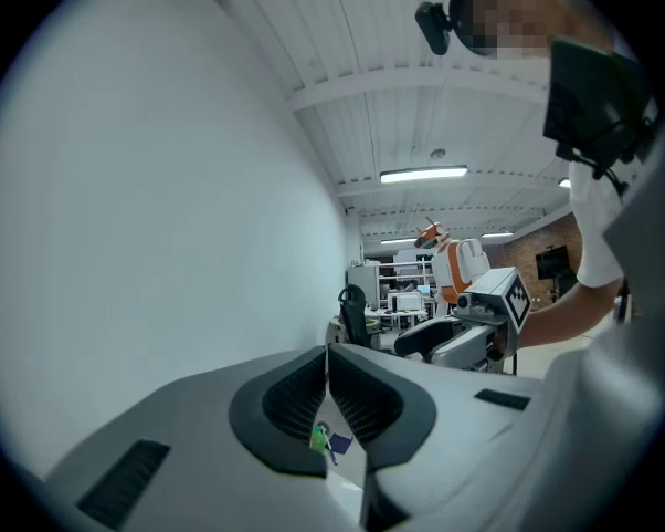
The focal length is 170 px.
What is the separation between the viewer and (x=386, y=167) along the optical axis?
232.1 cm

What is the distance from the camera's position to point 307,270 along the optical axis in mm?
1482

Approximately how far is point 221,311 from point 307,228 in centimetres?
110.1

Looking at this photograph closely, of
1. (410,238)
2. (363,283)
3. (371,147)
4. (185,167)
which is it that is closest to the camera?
(185,167)

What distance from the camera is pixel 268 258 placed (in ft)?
3.134

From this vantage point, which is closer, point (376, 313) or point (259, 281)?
point (259, 281)

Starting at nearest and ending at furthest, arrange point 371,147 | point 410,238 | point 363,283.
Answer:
point 371,147 < point 363,283 < point 410,238

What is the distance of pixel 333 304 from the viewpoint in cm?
218.2

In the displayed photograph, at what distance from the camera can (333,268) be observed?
2.289 meters

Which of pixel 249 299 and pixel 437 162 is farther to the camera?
pixel 437 162

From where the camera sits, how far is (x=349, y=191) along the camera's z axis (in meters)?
2.745

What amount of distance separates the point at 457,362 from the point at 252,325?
86.1 cm

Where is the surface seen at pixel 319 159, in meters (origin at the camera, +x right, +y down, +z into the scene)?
(-0.169, -1.488, 2.090)

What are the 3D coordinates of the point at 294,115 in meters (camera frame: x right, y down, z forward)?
(-0.368, -1.504, 1.294)

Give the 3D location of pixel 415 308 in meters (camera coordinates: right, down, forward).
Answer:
(1.144, 0.577, 2.131)

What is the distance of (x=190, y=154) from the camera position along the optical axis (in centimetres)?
44.9

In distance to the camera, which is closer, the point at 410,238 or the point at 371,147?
the point at 371,147

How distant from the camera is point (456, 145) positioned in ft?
5.495

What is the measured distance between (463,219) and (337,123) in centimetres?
378.5

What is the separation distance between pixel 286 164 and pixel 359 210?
9.378 ft

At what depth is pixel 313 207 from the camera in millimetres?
1707

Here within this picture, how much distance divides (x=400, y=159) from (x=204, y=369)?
2974mm

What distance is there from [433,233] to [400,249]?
3.653m
